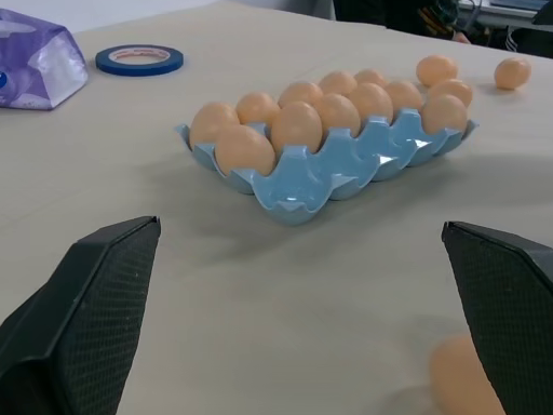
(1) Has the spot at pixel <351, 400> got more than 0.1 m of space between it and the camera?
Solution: yes
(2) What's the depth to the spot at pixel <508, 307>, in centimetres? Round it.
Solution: 8 cm
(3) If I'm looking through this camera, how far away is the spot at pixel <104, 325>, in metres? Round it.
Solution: 0.07 m
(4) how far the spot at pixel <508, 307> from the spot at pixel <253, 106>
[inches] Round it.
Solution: 11 in
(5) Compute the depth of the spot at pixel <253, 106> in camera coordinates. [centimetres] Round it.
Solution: 32 cm
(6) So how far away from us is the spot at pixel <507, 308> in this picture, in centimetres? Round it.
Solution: 8 cm
